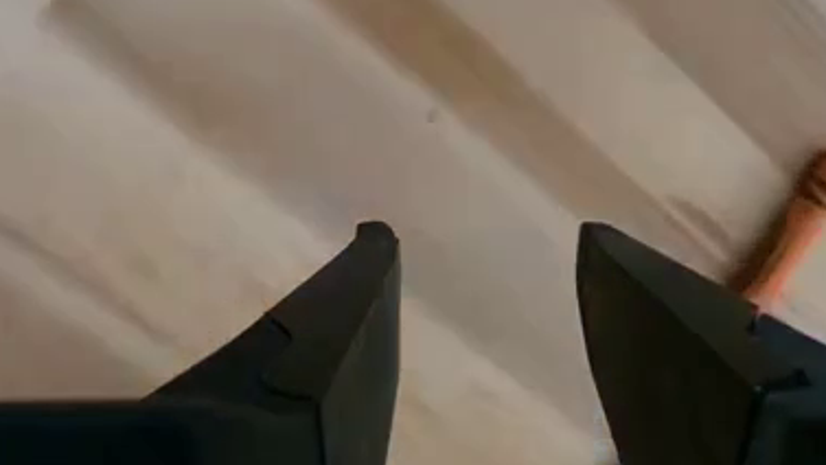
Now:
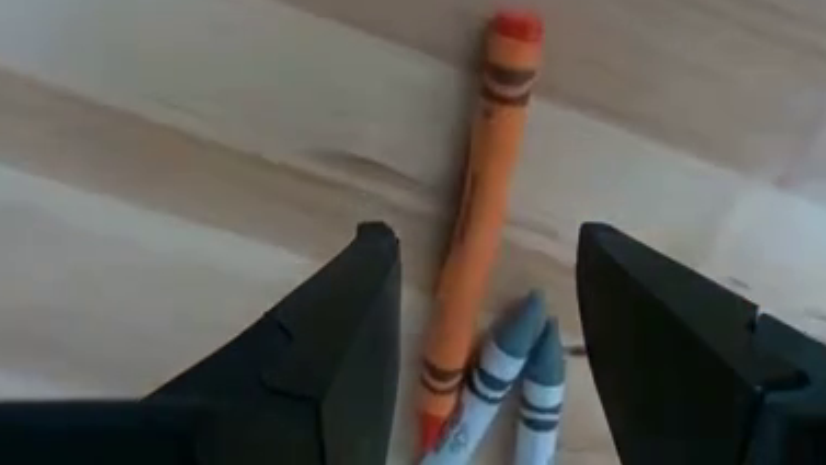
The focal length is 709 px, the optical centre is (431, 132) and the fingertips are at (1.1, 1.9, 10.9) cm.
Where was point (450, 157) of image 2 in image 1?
[757, 233]
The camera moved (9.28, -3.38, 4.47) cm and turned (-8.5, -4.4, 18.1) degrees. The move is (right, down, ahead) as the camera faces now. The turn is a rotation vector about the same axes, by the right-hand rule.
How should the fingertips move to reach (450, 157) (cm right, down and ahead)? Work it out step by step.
In image 1: (757, 233)
Lens distortion: small
Without the rotation = (757, 233) rotated by (8.5, 4.4, -18.1) degrees = (824, 12)
Disparity in x = 824 - 450 = 374 px
Pixels from centre = 824 - 431 = 393 px
Depth = (focal length * move right - pixels from centre * move ahead) / disparity = (709 * 9.28 - 393 * 4.47) / 374 = (6579.52 - 1756.71) / 374 = 4822.81 / 374 = 12.9 cm
Right of the camera = (x - centre x) * depth / focal length = (450 - 431) * 12.9 / 709 = 0.3 cm
Down from the camera = (y - centre y) * depth / focal length = (157 - 132) * 12.9 / 709 = 0.5 cm
Offset = (right, down, depth) - fingertips = (0.3, 0.5, 12.9) - (1.1, 1.9, 10.9) = (-0.8, -1.4, 2.0) cm
Between the fingers? no
